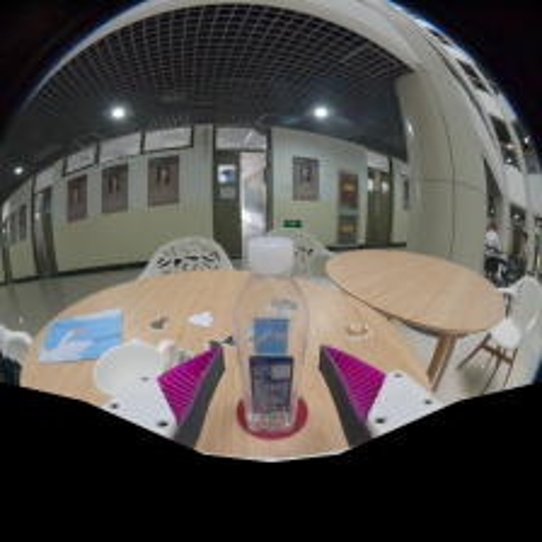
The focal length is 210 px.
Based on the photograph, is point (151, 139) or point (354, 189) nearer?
point (151, 139)

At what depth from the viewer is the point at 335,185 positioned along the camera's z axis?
14.405 feet

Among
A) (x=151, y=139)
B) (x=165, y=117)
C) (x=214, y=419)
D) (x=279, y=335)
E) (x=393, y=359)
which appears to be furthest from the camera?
(x=151, y=139)

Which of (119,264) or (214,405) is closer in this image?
(214,405)

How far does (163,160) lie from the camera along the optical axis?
306.9 centimetres

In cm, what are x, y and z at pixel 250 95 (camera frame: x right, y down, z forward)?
(-28.0, -234.3, 208.9)

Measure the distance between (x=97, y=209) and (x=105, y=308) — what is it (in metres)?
3.88

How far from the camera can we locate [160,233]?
136.38 inches

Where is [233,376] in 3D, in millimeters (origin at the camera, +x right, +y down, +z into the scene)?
(-58, 163, 293)

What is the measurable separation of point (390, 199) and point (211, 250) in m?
5.66

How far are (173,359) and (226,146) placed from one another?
13.466 ft

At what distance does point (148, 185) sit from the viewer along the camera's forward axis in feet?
10.21

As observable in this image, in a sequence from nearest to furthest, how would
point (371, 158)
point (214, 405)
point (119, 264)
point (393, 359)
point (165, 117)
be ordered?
1. point (214, 405)
2. point (393, 359)
3. point (165, 117)
4. point (119, 264)
5. point (371, 158)

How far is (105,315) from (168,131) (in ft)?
12.89

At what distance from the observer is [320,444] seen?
0.577 ft

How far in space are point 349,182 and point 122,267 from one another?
528.2 cm

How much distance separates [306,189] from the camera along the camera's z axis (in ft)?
13.79

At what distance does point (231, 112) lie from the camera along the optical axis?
261.7 cm

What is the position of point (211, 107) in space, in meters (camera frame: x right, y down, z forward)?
(-0.883, -2.406, 2.335)

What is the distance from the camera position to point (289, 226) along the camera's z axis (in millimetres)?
4337

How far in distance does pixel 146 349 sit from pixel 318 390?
23.6 centimetres

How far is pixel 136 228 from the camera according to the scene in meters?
3.26

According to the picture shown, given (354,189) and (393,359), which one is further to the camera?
(354,189)
